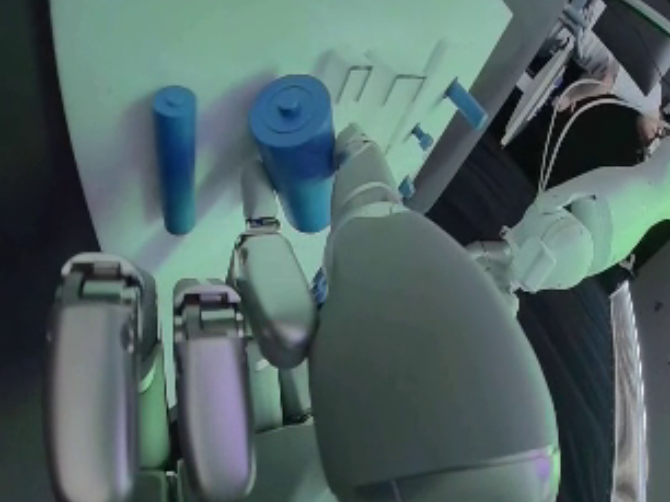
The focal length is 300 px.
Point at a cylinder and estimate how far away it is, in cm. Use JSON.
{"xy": [176, 106], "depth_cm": 7.9}
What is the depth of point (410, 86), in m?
0.17
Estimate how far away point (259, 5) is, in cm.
8.8
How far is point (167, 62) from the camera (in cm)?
7.8
